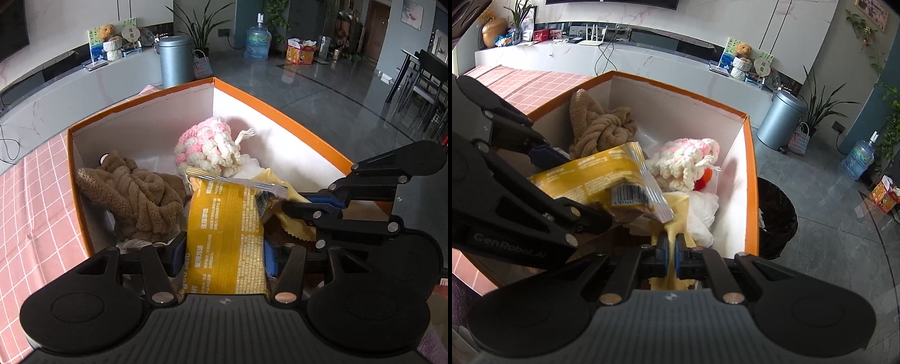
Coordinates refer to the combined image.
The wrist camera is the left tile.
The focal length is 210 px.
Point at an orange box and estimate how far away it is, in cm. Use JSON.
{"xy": [307, 134], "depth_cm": 19.0}
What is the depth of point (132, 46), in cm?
116.0
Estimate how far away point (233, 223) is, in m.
0.123
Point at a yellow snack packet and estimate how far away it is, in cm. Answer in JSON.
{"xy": [224, 238], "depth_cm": 11.8}
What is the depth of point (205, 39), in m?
1.454
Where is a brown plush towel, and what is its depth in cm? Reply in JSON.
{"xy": [134, 192], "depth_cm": 15.8}
